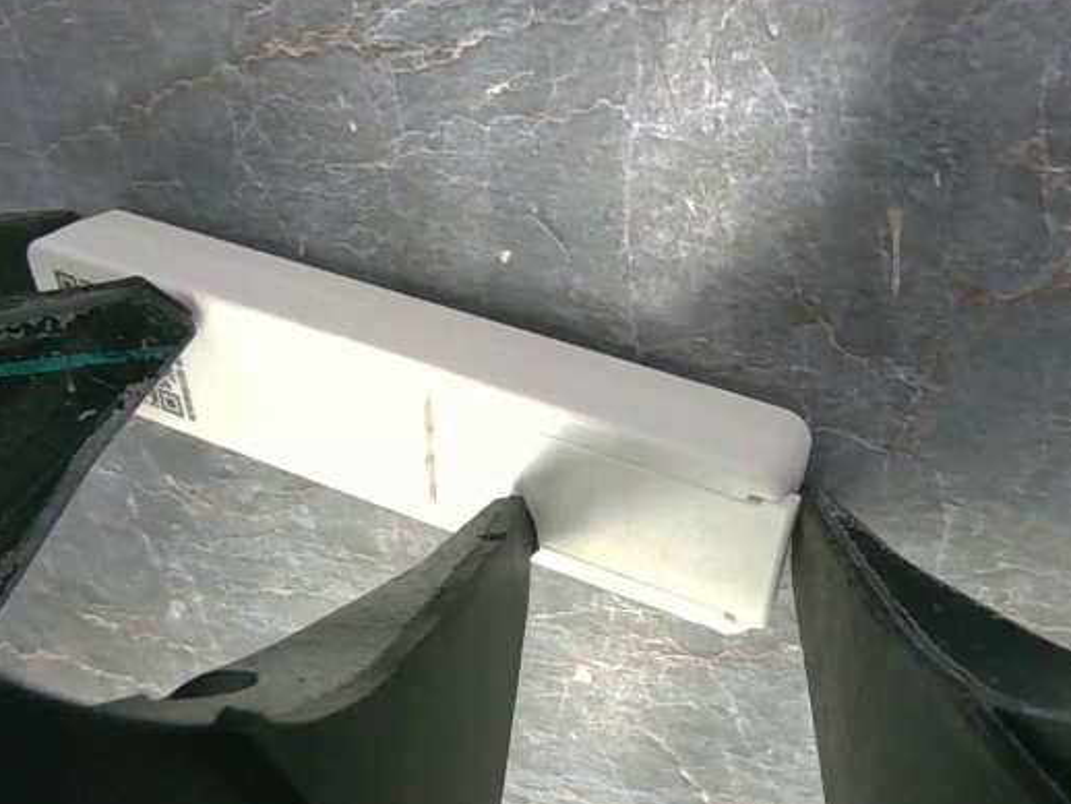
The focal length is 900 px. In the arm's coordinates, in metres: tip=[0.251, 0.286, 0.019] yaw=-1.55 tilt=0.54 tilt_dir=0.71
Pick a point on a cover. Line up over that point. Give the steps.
Cover: pixel (672, 490)
Where the gripper would land: (659, 510)
Error right in the image ≈ 0.005 m
Error up in the image ≈ 0.009 m
Image right, in the arm's axes = (cos(yaw), sin(yaw)) = (cos(-1.55), sin(-1.55)) = (0.021, -1.000)
Image up, in the arm's axes = (-sin(yaw), cos(yaw)) = (1.000, 0.021)
Move = error right × image right + error up × image up = 0.005 × (0.021, -1.000) + 0.009 × (1.000, 0.021) = (0.009, -0.005) m
New position = tip + move = (0.251, 0.286) + (0.009, -0.005) = (0.260, 0.281) m
Length of the move = √(0.009² + (-0.005)²) = 0.010 m
Lined up before moving (within 0.02 m)? 0.010 < 0.02, so yes
